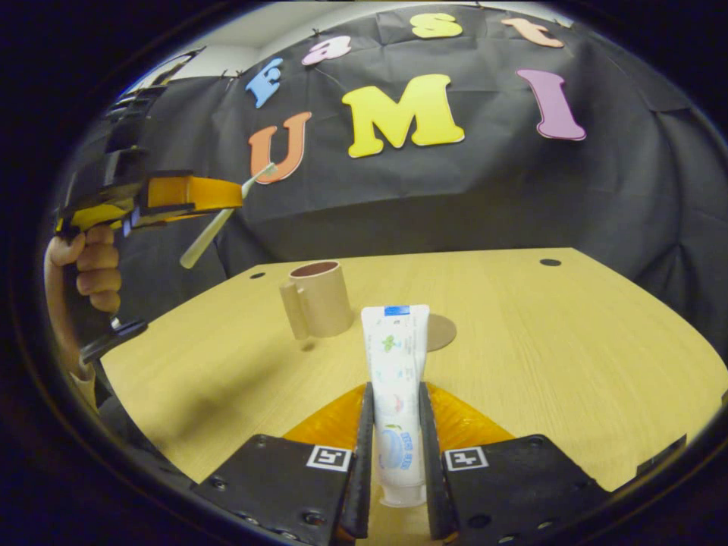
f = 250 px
How far away from the viewer does the surface at (x=406, y=368) sit, in centimeters? Answer in JSON.
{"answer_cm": 11.9}

Say the depth of the surface at (x=248, y=425). (Unit: centimeters) Answer in JSON.
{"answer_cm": 17.9}

How much distance lies between the surface at (x=329, y=409) and the surface at (x=217, y=367), point to point, in centimeters? Answer in JSON.
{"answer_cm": 28.7}

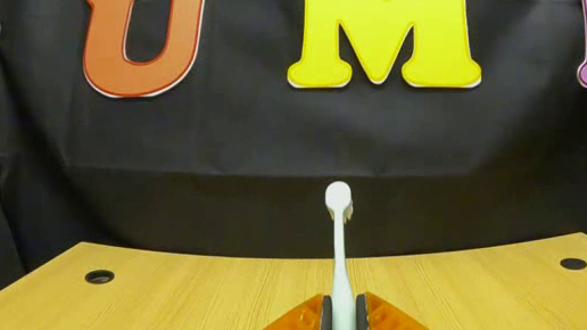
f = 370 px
How far away from the viewer does the surface at (x=385, y=183) sit, in centimeters? Answer in JSON.
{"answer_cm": 57.5}

Say the depth of the surface at (x=469, y=71). (Unit: centimeters) Answer in JSON.
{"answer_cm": 53.8}

How much distance lies between the surface at (x=224, y=319) and the surface at (x=391, y=107), point to point, in centimeters? Answer in JSON.
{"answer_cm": 43.6}

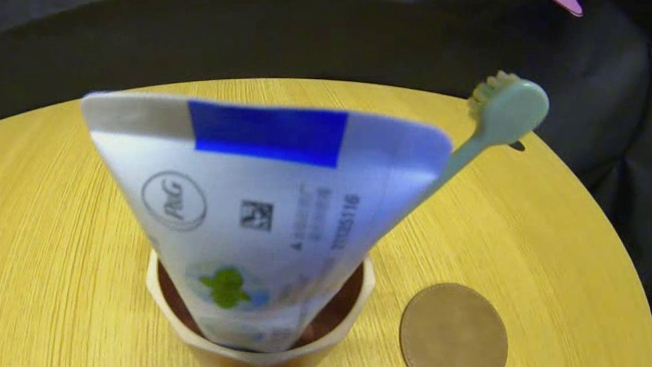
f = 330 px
How far away from the viewer does the surface at (x=206, y=220) sit, in centimeters? Answer in JSON.
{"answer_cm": 5.4}

Say the depth of the surface at (x=343, y=79). (Unit: centimeters) Answer in JSON.
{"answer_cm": 46.4}

How much distance lies between the surface at (x=343, y=79) and the surface at (x=171, y=33), point to point, in centimeters? Answer in JSON.
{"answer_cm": 24.7}

